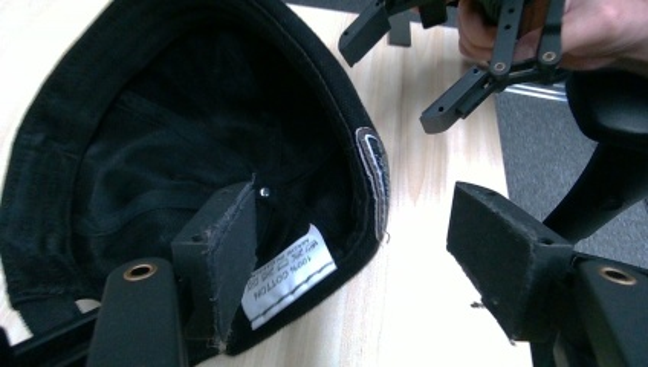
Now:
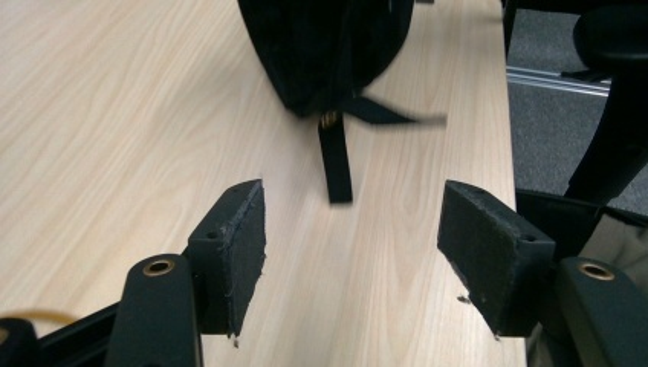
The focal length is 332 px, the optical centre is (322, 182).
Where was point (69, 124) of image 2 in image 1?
out of view
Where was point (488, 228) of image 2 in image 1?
on the gripper
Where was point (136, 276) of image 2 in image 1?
on the gripper
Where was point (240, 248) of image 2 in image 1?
on the gripper
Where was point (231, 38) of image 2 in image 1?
hidden
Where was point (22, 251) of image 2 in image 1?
out of view
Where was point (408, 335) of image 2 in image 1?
out of view
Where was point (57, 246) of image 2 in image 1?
out of view
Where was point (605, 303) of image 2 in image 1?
on the gripper
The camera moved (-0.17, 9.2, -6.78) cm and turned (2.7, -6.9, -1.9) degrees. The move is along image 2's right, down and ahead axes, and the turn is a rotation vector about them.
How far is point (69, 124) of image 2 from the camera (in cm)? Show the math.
In image 1: out of view, so can't triangulate
Estimated depth ≈ 28.2 cm
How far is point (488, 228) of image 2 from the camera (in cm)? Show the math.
In image 1: it moves with the camera, so can't triangulate
Estimated depth ≈ 7.9 cm
